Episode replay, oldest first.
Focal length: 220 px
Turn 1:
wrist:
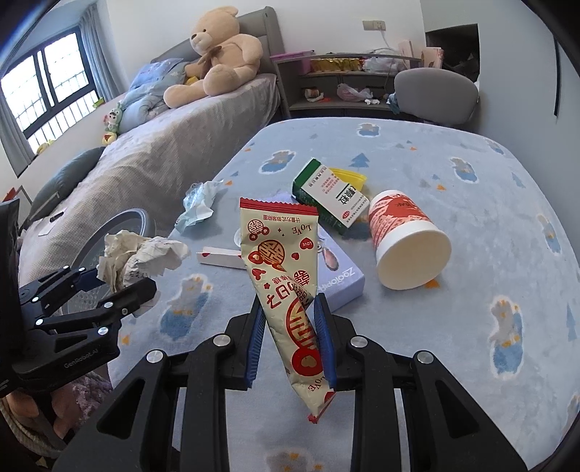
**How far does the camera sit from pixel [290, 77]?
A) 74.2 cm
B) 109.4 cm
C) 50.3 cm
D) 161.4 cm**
B) 109.4 cm

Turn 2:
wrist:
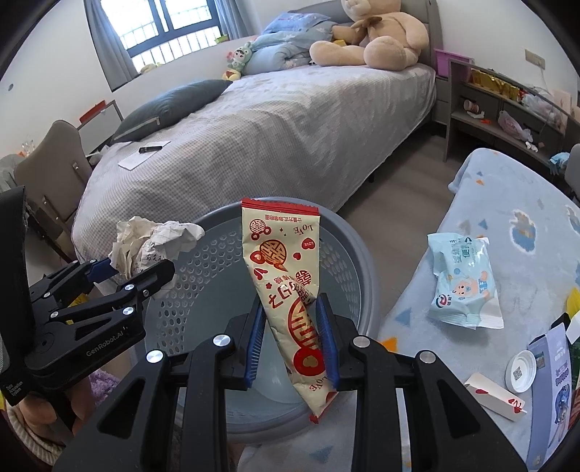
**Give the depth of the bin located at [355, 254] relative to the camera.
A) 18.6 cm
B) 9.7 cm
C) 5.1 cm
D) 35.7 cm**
A) 18.6 cm

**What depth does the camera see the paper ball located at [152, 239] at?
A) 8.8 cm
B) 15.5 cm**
B) 15.5 cm

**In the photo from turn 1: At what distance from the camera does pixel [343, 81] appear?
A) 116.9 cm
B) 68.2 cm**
A) 116.9 cm

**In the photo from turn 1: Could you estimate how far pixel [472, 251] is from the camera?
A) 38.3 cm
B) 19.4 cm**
B) 19.4 cm

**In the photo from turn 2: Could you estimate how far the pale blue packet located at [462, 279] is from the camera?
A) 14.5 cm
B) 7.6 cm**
A) 14.5 cm

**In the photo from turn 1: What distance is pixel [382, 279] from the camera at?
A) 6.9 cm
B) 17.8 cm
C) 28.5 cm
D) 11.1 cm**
B) 17.8 cm

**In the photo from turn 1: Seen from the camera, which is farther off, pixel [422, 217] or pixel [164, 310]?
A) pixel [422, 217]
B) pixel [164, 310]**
B) pixel [164, 310]

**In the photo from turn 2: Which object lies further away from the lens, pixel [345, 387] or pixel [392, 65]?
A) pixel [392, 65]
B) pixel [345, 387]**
A) pixel [392, 65]

